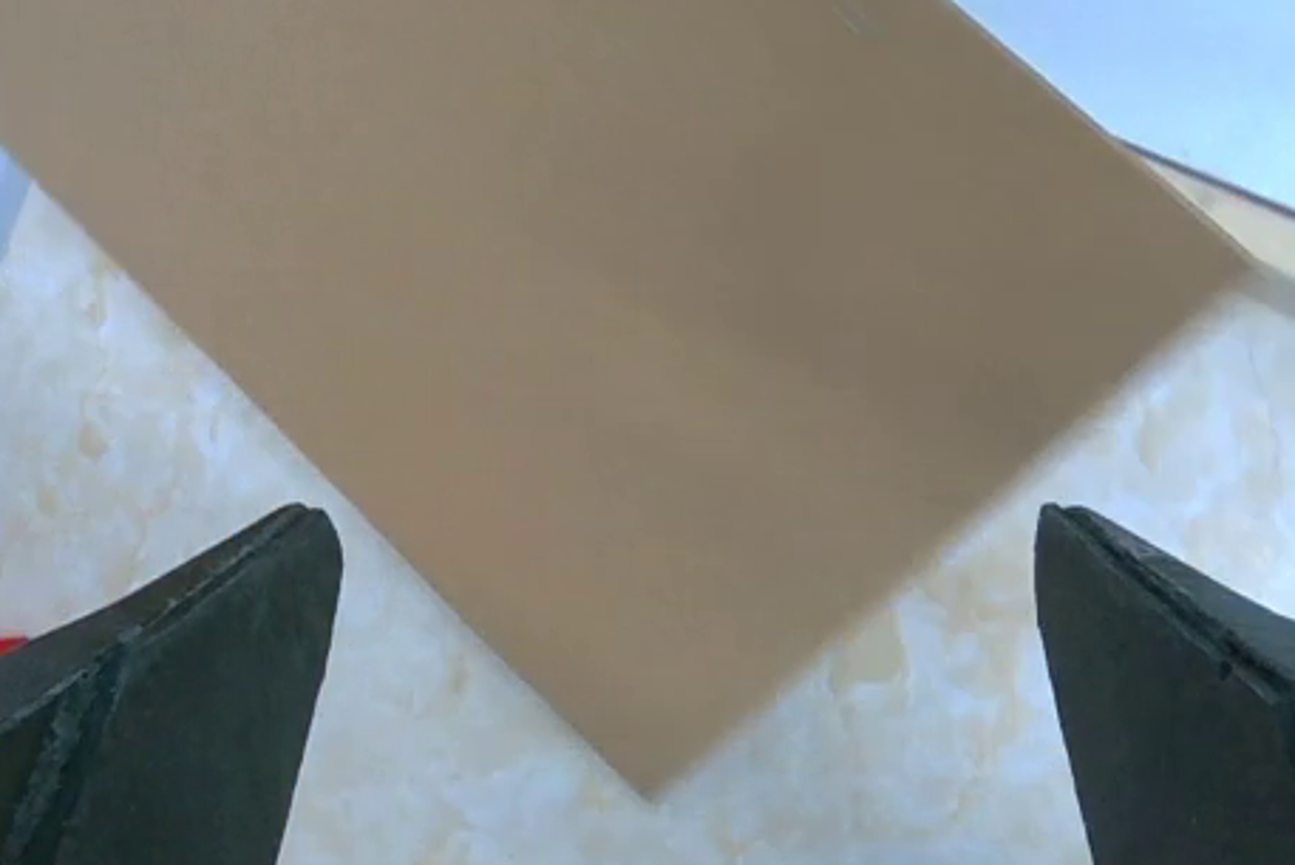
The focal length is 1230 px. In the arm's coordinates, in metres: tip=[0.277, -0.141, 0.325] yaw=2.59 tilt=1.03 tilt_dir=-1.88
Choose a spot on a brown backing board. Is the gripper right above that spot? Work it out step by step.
Brown backing board: at (667, 262)
Spot straight below the gripper: (911, 533)
Offset right in the picture ≈ -0.051 m
Offset up in the picture ≈ 0.062 m
Picture right, in the arm's axes = (cos(yaw), sin(yaw)) = (cos(2.59), sin(2.59)) = (-0.852, 0.524)
Picture up, in the arm's axes = (-sin(yaw), cos(yaw)) = (-0.524, -0.852)
Move = offset right × picture right + offset up × picture up = -0.051 × (-0.852, 0.524) + 0.062 × (-0.524, -0.852) = (0.011, -0.080) m
Target = tip + move = (0.277, -0.141) + (0.011, -0.080) = (0.288, -0.221) m
Length of the move = √(0.011² + (-0.080)²) = 0.081 m
Lined up (within 0.02 m)? 0.081 ≥ 0.02, so no
